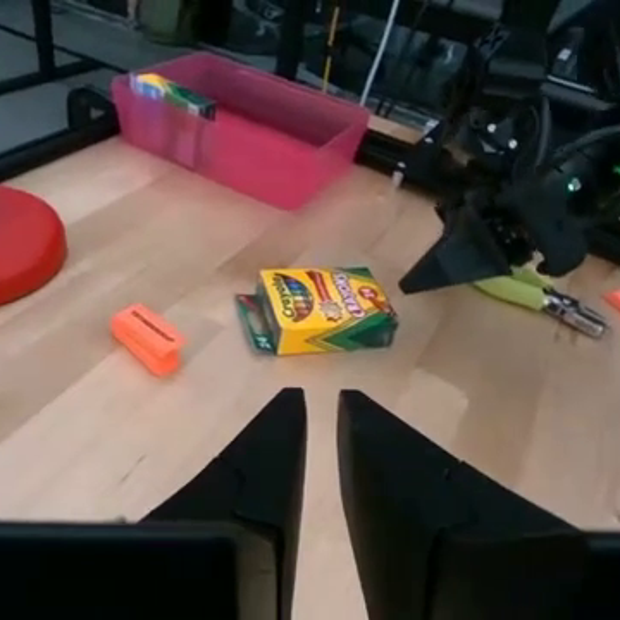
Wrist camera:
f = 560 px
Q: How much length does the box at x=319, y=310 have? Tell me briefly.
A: In the real world, the longest dimension of the box at x=319, y=310 is about 0.121 metres.
